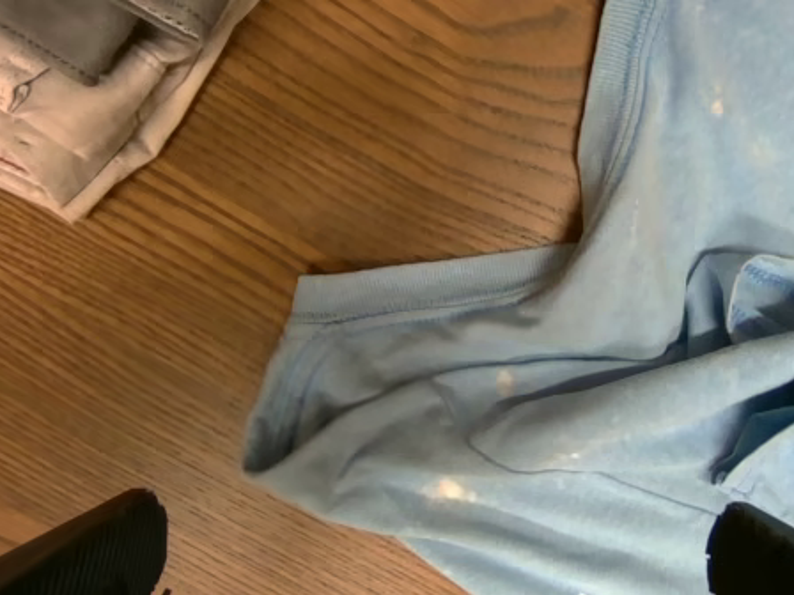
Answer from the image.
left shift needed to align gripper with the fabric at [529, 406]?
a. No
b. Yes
a. No
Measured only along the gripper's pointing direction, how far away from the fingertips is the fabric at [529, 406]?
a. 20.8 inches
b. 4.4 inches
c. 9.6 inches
b. 4.4 inches
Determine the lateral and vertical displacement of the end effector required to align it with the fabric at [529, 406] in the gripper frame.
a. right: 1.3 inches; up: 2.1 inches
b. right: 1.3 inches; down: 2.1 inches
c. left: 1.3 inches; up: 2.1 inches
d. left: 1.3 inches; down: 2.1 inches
b. right: 1.3 inches; down: 2.1 inches
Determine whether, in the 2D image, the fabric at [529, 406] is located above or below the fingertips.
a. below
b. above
b. above
